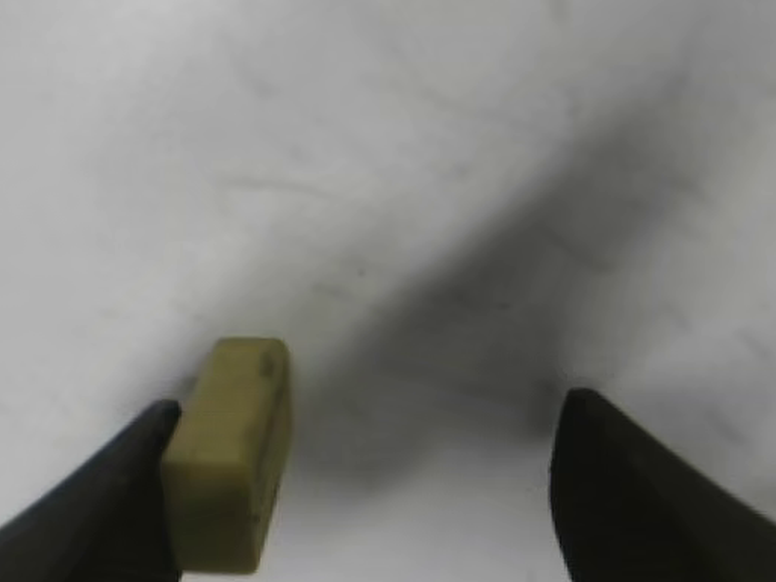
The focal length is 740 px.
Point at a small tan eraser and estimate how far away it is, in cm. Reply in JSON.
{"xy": [230, 452], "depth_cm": 9.9}
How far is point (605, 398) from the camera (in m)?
0.126
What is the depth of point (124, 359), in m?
0.129
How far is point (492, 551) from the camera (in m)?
0.145
